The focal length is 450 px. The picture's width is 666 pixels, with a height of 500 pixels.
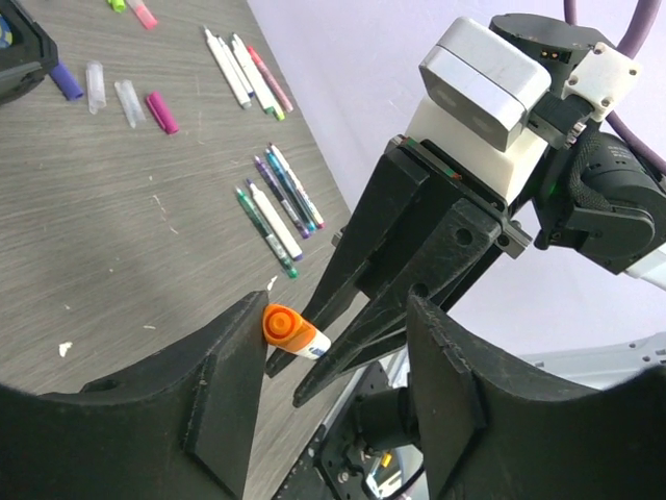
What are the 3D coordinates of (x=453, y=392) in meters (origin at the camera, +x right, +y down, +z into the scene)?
(0.022, 0.026, 0.082)

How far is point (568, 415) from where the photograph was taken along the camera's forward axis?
0.145ft

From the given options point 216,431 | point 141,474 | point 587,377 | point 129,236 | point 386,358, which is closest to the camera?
point 141,474

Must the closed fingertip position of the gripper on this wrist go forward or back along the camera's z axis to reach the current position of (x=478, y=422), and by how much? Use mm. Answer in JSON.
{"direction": "back", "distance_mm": 82}

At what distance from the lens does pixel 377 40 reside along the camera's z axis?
0.682m

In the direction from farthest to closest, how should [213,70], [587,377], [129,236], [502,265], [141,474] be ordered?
[502,265] → [213,70] → [587,377] → [129,236] → [141,474]

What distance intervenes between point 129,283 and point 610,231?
32.8 centimetres

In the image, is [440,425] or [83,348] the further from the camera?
[83,348]

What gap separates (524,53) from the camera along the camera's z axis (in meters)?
0.152

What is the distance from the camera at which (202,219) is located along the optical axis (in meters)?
0.437

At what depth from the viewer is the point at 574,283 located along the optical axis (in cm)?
68.6

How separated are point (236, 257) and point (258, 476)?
20.3 cm

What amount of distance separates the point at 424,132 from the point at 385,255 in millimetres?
62

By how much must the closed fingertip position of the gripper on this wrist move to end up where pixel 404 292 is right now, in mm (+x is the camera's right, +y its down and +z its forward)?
(31, 0, 52)

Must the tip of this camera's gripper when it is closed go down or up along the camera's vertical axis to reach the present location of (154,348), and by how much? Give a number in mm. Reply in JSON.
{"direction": "down", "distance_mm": 55}

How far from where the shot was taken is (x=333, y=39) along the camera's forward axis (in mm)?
703

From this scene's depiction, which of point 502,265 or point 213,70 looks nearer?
point 213,70

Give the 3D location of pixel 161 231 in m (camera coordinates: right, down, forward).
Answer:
(-0.147, -0.016, 0.389)

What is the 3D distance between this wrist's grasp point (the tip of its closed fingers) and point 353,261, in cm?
6.5

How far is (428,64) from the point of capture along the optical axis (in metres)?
0.159

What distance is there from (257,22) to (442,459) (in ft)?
2.542

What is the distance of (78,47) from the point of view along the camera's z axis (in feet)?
1.271

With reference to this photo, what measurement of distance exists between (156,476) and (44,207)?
30.6 centimetres

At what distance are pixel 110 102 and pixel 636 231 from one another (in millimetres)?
411

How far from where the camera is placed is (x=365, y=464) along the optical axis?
49.5 centimetres

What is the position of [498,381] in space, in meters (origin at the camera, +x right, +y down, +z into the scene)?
(0.027, 0.022, 0.073)
